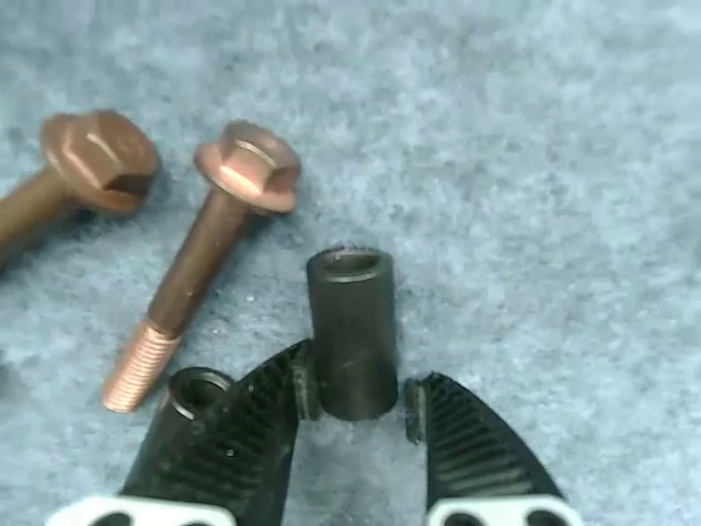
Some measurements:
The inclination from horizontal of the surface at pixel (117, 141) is 75°.
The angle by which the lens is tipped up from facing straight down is 23°.
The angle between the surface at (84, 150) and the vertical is 78°.
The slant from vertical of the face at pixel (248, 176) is 70°.
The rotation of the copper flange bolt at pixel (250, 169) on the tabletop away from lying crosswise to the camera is 61°.
